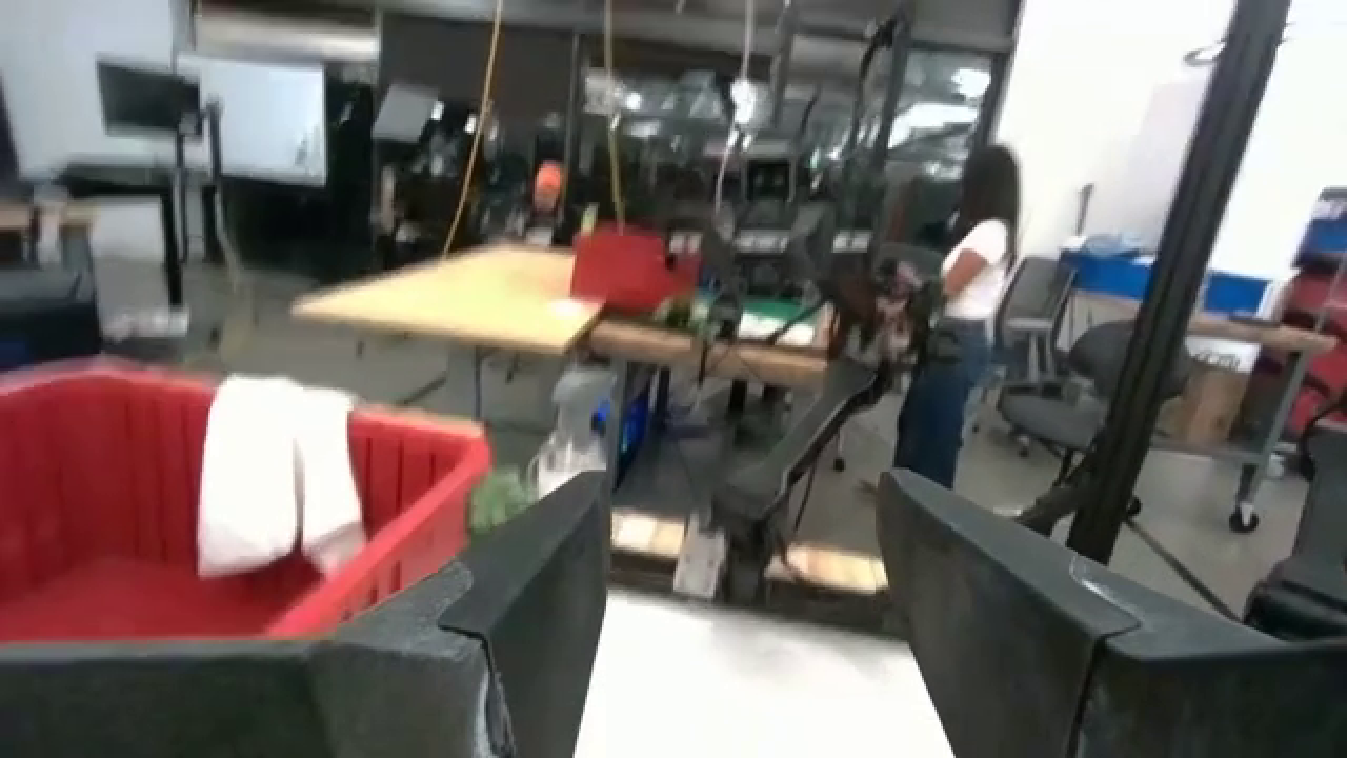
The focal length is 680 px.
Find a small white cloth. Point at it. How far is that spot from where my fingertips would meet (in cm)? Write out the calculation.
Where the fingertips would meet: at (742, 505), depth ~ 11.0 cm
Small white cloth: at (278, 481), depth ~ 65.1 cm
Ahead = object depth - fingertip depth = 65.1 - 11.0 = 54.1 cm
Right of the fingertips ~ -39.6 cm
Down from the fingertips ~ 7.2 cm
Straight-line distance = sqrt(ahead**2 + right**2 + down**2) = sqrt(54.1**2 + (-39.6)**2 + 7.2**2) = 67.4 cm
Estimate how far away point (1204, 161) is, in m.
0.561
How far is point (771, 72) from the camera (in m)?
4.106
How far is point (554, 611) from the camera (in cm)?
7.5
